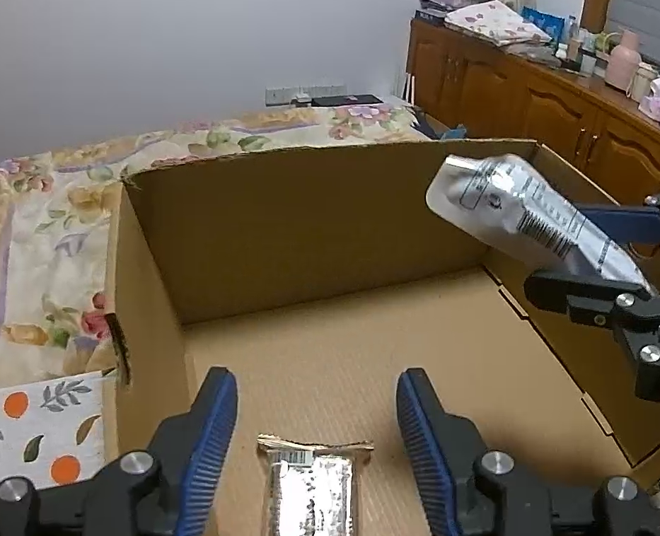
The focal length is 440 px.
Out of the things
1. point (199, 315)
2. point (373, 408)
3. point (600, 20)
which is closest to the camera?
point (373, 408)

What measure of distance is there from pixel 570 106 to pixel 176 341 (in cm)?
149.3

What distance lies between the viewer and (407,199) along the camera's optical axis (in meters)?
0.297

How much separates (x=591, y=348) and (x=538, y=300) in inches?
5.91

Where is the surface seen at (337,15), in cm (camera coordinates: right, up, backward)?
(3.9, 117.5, -178.1)

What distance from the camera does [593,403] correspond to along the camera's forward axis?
0.265m

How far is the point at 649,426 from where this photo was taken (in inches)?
8.48

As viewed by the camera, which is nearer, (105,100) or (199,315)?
(199,315)

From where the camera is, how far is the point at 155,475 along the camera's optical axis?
7.0cm

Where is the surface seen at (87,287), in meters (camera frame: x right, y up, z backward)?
(-0.426, -0.035, -0.681)

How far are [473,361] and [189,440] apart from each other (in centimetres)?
24.9

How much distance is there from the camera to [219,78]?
1769mm

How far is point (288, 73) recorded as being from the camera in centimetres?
189.3

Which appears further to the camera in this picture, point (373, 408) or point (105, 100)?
point (105, 100)

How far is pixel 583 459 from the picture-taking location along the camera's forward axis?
23.0 centimetres

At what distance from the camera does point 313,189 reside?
26.7cm

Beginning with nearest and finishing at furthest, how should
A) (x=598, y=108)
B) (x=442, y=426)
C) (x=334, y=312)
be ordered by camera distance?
(x=442, y=426) < (x=334, y=312) < (x=598, y=108)

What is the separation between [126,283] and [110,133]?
1.865 metres

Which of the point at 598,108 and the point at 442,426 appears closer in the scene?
the point at 442,426

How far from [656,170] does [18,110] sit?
7.790ft

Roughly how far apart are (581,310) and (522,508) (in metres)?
0.105

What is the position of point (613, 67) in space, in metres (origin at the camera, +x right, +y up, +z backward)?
(1.067, 0.746, -1.245)

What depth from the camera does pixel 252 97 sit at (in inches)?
74.54
